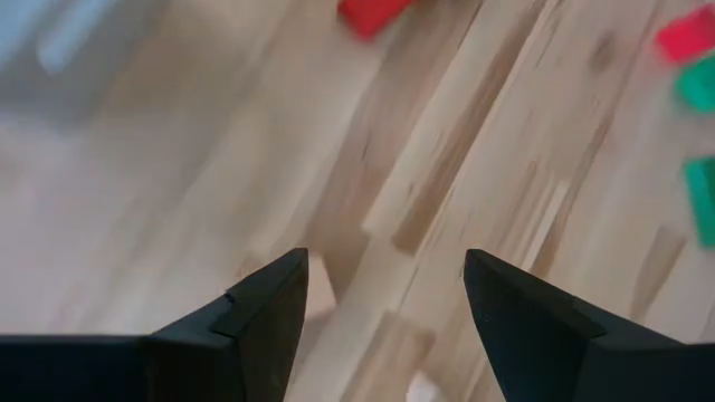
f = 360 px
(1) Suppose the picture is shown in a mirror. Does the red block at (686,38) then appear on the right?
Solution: no
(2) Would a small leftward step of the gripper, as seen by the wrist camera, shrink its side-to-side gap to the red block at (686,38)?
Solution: no
